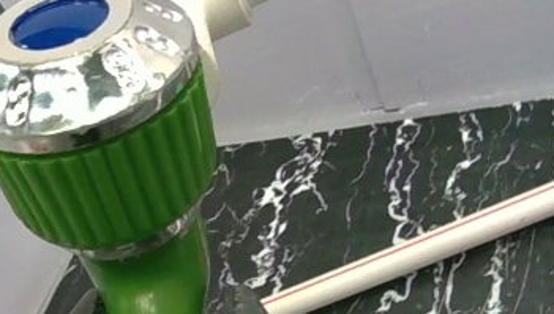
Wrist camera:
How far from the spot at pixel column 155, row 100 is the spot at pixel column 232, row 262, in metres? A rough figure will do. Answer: approx. 0.59 m
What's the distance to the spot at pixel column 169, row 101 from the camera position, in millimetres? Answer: approx. 96 mm
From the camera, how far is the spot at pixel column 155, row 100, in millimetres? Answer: approx. 94 mm
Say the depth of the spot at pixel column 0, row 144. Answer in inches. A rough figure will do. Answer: approx. 4 in
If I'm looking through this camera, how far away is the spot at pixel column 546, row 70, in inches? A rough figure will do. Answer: approx. 27 in
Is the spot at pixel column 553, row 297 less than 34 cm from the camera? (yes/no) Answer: no
